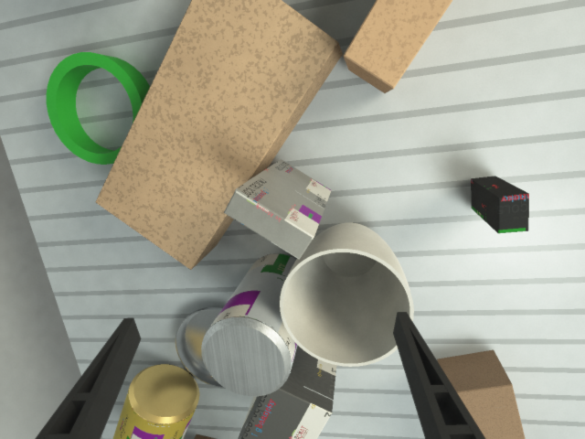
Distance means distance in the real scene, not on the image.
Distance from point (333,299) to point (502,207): 15.3 cm
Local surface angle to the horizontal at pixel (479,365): 90°
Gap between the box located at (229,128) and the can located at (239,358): 4.1 cm
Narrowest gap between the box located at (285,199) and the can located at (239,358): 5.8 cm
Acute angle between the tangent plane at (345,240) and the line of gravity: 2°
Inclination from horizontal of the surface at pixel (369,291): 76°
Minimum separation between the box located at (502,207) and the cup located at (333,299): 6.9 cm
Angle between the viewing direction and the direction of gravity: 20°
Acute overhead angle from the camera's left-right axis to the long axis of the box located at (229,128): 56°
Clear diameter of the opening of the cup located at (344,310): 8.4 cm
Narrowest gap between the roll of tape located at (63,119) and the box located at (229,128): 0.6 cm
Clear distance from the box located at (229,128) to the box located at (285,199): 0.6 cm
